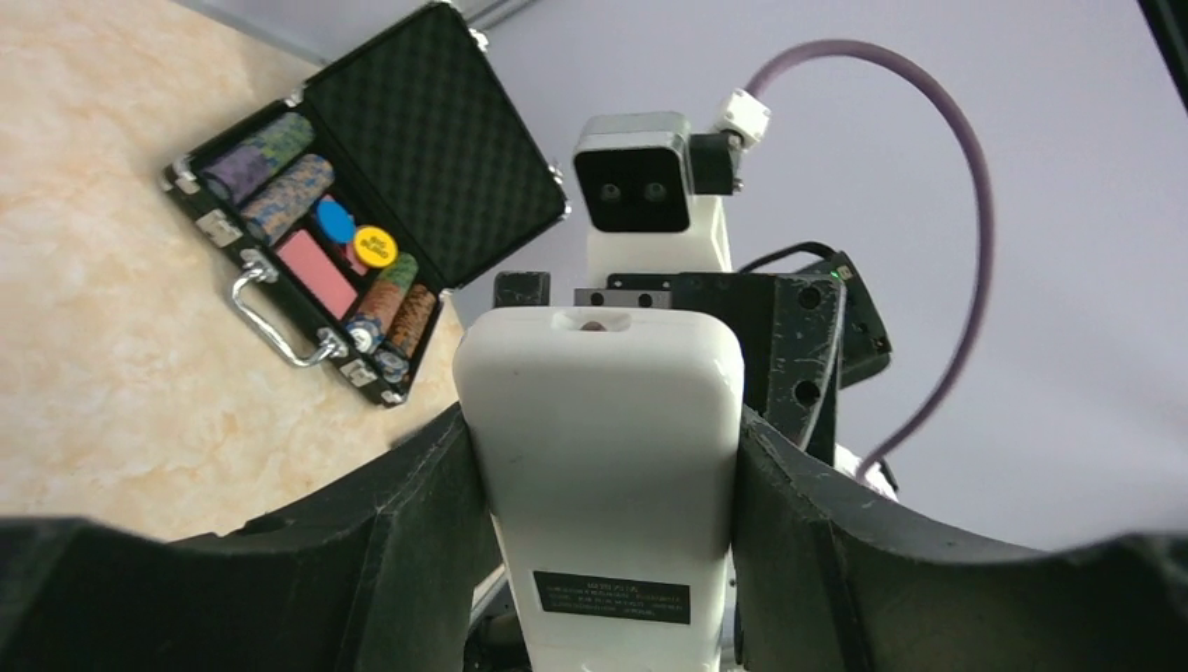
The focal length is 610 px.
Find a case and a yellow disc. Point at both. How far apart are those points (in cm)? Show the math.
Case: pixel (447, 178), depth ~ 76.0 cm
Yellow disc: pixel (377, 251), depth ~ 70.6 cm
Offset in the image plane ~ 12.0 cm
Depth offset = 76.0 - 70.6 = 5.4 cm
Distance = sqrt(offset in the image plane**2 + depth offset**2) = sqrt(12.0**2 + 5.4**2) = 13.2 cm
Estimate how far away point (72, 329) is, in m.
0.404
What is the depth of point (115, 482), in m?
0.394
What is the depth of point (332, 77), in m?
0.677
